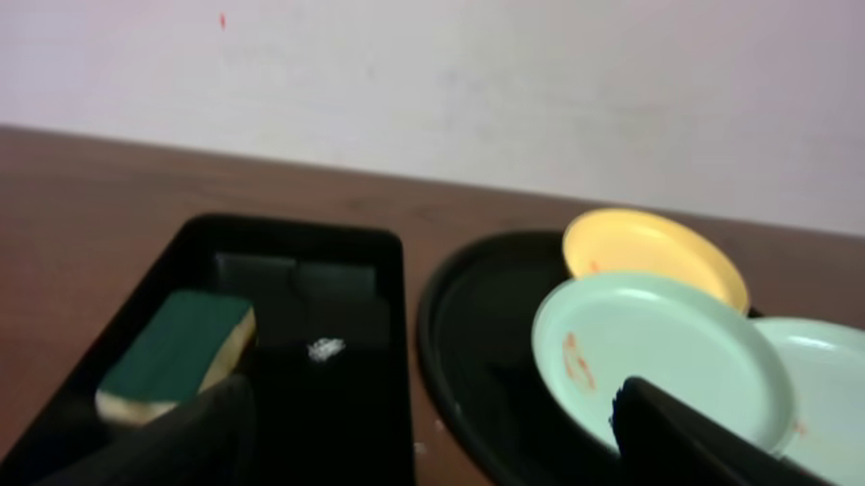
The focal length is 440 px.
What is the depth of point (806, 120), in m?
0.641
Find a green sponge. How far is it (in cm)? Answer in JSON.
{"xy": [181, 357], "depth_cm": 27.8}
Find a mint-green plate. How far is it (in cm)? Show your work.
Location: (626, 324)
Endpoints: (535, 360), (781, 364)
Apparent size = √((781 - 535)² + (364 - 360)²) = 246 px
Actual size ≈ 19.9 cm
Distance from the camera = focal length · actual size / apparent size = 440 · 19.9 / 246 = 35.6 cm
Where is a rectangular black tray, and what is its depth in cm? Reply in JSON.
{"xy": [316, 274], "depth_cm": 41.6}
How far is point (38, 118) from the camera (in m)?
0.564
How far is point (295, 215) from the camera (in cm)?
49.6
